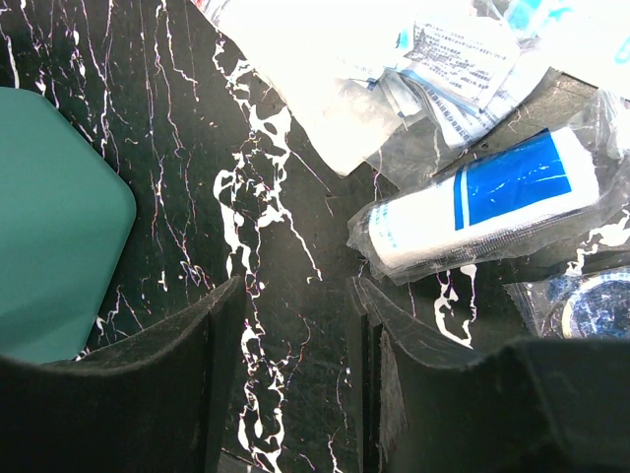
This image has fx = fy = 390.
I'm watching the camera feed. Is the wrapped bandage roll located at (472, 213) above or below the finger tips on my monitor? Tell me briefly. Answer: The wrapped bandage roll located at (472, 213) appears above the finger tips in the 2D image.
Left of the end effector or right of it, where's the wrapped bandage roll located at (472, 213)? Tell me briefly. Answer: Right, as far as I can tell.
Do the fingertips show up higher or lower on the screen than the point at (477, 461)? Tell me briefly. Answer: The fingertips are higher in the image.
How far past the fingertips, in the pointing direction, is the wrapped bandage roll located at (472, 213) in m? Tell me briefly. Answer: 0.016 meters forward.
